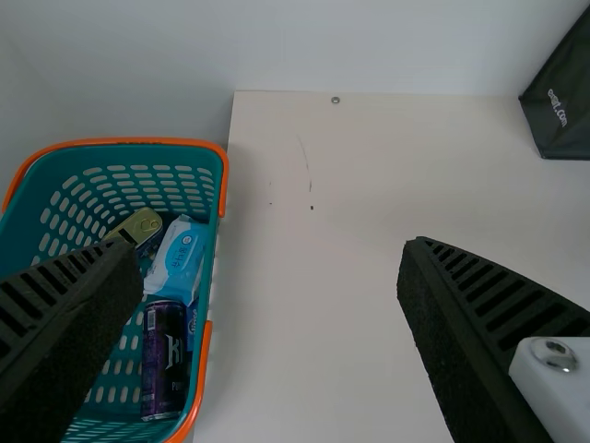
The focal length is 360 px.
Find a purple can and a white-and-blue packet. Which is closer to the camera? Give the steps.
Purple can: pixel (163, 360), depth ≈ 48.4 cm
White-and-blue packet: pixel (179, 263), depth ≈ 55.5 cm
Compare the depths: 48.4 < 55.5
Closer to the camera: purple can
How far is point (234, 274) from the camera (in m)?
0.458
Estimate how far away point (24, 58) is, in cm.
54.4
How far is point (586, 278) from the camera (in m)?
0.463
